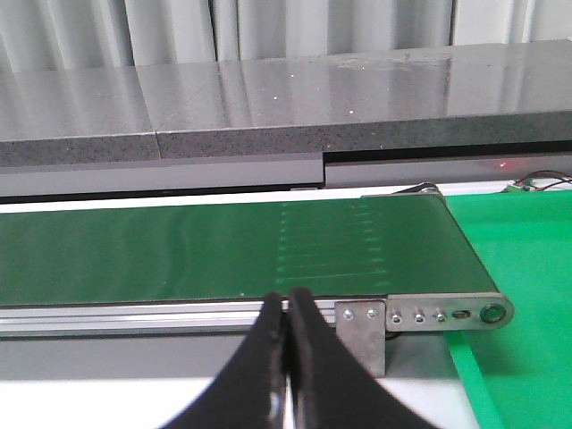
Is the metal bracket @ (x=360, y=319) the wrong answer to 'which is more to the left in this image, the metal bracket @ (x=360, y=319) or the green conveyor belt @ (x=519, y=232)?'
A. yes
B. no
B
To tow the green conveyor belt @ (x=519, y=232) further from the centre of the photo, which side of it should the rope be tied to, left or right?
A. left
B. right
B
Raising the minimum range of a depth filter until one of the green conveyor belt @ (x=519, y=232) or the metal bracket @ (x=360, y=319) is dropped, which goes first?
A. the metal bracket
B. the green conveyor belt
A
A robot must reject the incorrect claim about distance to the camera. Which does it reject: the metal bracket @ (x=360, y=319) is nearer or the green conveyor belt @ (x=519, y=232) is nearer?
A. the metal bracket is nearer
B. the green conveyor belt is nearer
B
